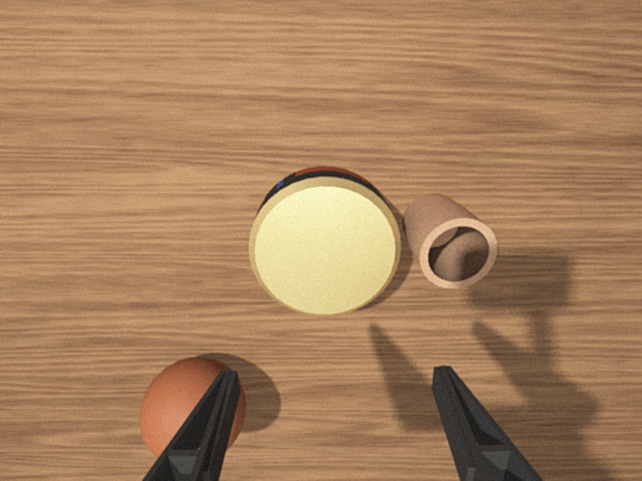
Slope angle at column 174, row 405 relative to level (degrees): 50 deg
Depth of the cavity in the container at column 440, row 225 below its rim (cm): 4.2 cm
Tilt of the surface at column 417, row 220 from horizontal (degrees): 88 deg
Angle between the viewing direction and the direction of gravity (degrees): 23 deg
